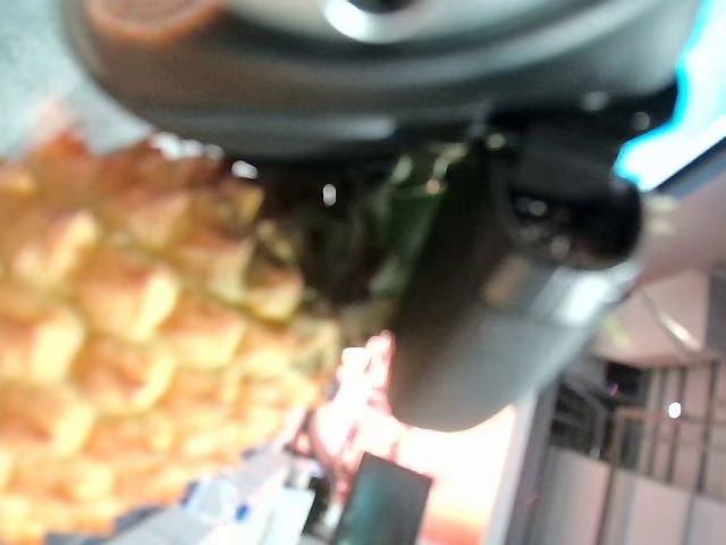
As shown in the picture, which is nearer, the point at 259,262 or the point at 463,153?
the point at 463,153

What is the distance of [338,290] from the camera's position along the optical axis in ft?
0.315

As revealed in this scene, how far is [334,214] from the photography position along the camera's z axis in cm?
9.1

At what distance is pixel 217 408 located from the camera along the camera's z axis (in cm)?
9.0

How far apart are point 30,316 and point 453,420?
9.6 centimetres

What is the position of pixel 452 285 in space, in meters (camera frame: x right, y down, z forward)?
(0.014, 0.000, 0.065)

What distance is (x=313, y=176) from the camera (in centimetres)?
8.9

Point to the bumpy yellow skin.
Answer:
(125, 341)

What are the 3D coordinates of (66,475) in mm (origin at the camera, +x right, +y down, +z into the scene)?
(-76, 45, 81)

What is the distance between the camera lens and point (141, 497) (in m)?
0.095

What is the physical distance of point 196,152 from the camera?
0.277 ft

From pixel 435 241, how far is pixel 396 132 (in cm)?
2.2

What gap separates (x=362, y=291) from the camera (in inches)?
3.85

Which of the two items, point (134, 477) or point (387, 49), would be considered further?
point (134, 477)

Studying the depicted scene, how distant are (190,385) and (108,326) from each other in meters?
0.023

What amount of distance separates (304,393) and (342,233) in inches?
1.84

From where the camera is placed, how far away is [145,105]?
0.059 metres
